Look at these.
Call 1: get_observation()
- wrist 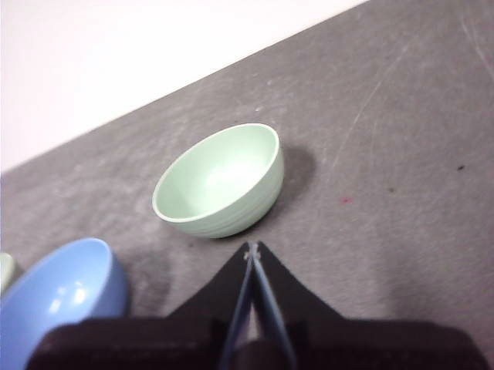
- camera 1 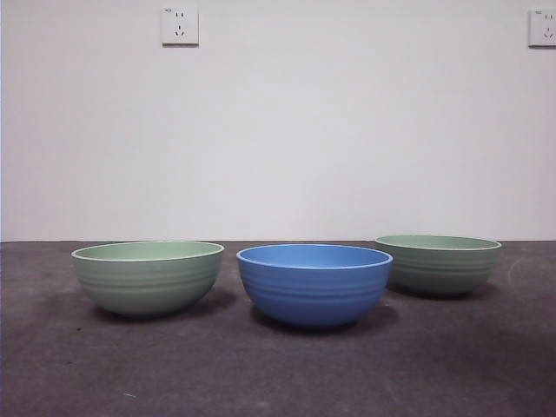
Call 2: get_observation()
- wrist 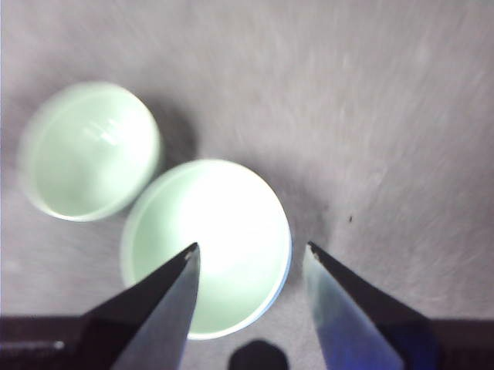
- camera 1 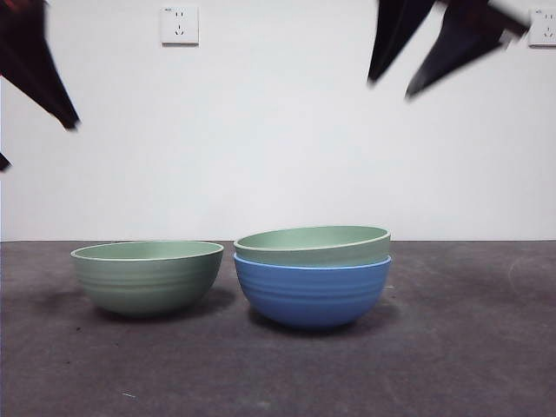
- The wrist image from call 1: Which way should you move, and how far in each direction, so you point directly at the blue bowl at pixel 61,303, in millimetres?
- Jog 193 millimeters to the left and 168 millimeters down.
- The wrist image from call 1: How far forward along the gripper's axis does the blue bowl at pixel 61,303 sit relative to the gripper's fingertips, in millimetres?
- 170 millimeters in the pointing direction.
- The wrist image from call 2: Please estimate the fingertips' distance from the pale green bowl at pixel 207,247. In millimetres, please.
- Something like 207 millimeters.
